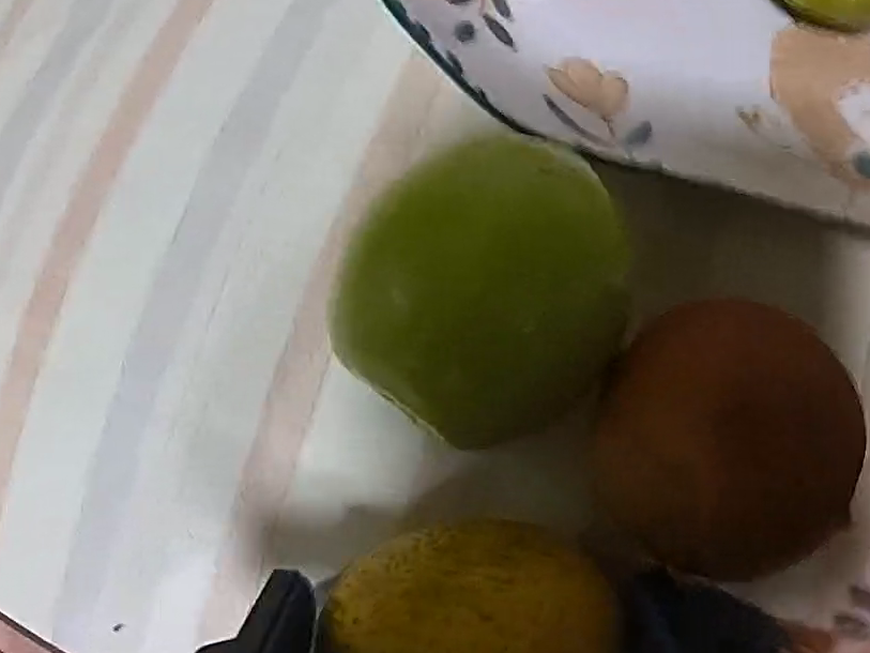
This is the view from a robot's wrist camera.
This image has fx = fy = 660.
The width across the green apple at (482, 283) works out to 5cm.
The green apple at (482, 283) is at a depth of 10cm.
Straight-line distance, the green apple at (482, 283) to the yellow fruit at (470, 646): 6cm.
